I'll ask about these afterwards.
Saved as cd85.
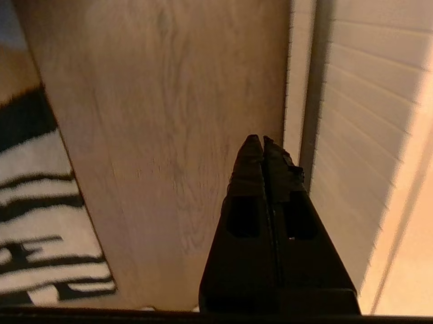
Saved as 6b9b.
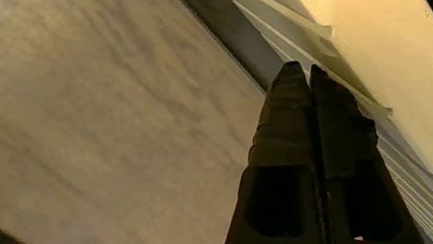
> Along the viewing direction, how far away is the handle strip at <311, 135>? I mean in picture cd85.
From the lens, the handle strip at <311, 135> is about 14.1 inches away.
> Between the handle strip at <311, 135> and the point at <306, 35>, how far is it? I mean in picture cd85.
Taking depth into account, the point at <306, 35> and the handle strip at <311, 135> are 5.3 inches apart.
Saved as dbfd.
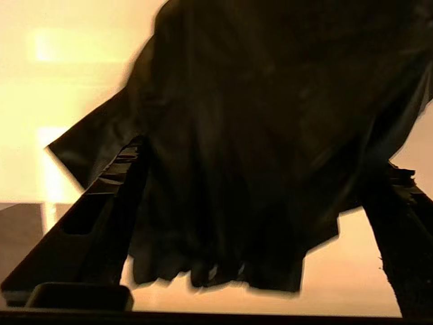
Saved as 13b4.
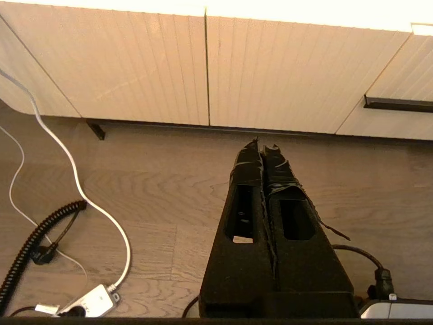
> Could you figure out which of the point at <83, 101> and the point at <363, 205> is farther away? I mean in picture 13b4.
When the point at <83, 101> and the point at <363, 205> are compared by camera distance, the farther is the point at <363, 205>.
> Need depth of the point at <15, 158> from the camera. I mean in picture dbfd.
The range from the camera to the point at <15, 158> is 7.3 inches.
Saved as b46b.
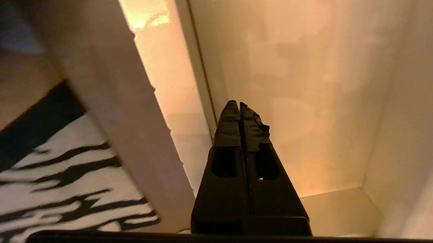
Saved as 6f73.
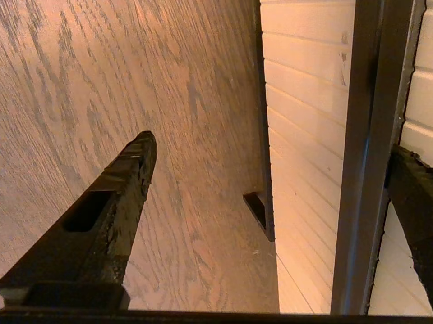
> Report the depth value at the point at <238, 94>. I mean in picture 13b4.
The point at <238, 94> sits 22.8 inches from the camera.
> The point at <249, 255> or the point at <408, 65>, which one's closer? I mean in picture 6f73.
Between the point at <408, 65> and the point at <249, 255>, the one that comes first in depth is the point at <408, 65>.
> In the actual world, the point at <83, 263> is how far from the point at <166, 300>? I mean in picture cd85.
A straight line from the point at <83, 263> to the point at <166, 300> would be 10.8 inches long.
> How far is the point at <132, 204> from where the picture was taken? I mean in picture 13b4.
The distance from the camera to the point at <132, 204> comes out to 30.2 inches.
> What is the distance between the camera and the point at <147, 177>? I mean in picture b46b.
The camera is separated from the point at <147, 177> by 27.3 inches.
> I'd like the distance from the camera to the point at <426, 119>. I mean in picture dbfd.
Judging by eye, the point at <426, 119> is 6.6 inches from the camera.
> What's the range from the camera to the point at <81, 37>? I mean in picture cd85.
The distance from the camera to the point at <81, 37> comes out to 21.2 inches.
